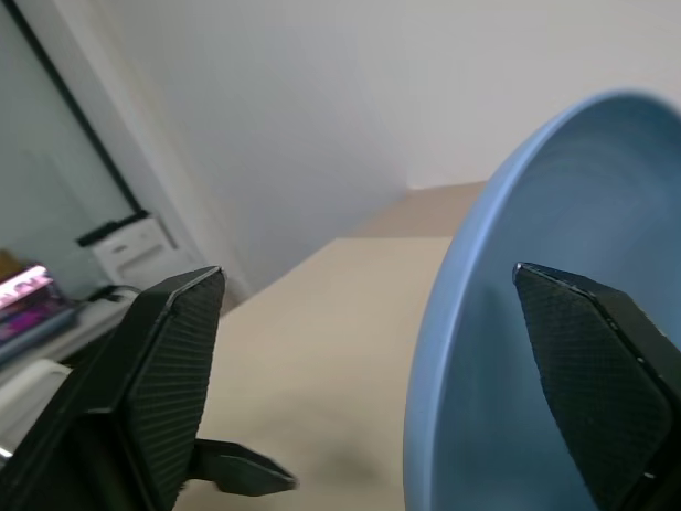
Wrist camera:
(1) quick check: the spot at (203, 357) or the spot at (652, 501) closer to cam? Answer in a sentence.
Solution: The closer one is the spot at (652, 501).
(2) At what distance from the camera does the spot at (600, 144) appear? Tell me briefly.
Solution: Roughly 0.133 m.
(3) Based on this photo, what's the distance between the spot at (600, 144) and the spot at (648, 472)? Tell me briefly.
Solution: 0.102 m or so.
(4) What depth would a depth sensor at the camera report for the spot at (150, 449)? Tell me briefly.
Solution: About 0.062 m.
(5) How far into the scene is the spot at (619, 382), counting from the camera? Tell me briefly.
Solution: Roughly 0.067 m.
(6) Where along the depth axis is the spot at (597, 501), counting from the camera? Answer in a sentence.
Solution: The camera is 0.072 m from the spot at (597, 501).
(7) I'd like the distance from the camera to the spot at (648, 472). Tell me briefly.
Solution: Around 0.063 m.
